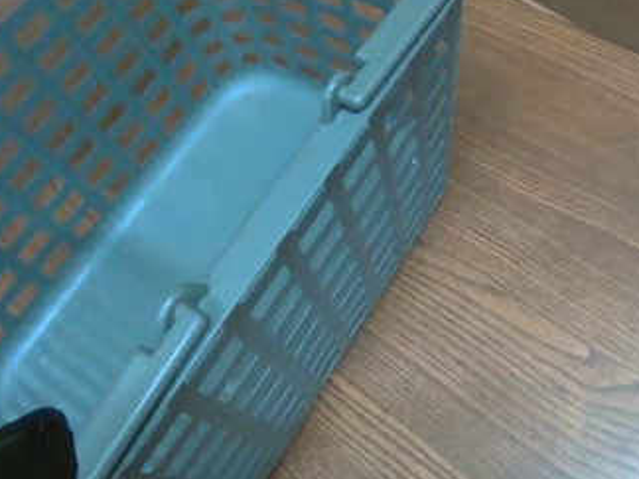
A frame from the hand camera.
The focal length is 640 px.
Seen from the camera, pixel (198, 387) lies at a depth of 10.3 inches.
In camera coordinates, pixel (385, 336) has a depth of 19.0 inches.
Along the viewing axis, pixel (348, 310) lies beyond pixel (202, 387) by 5.3 inches.
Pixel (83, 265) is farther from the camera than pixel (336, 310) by 6.3 inches.
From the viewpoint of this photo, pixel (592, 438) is 16.4 inches away.
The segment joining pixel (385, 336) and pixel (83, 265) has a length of 9.8 inches.
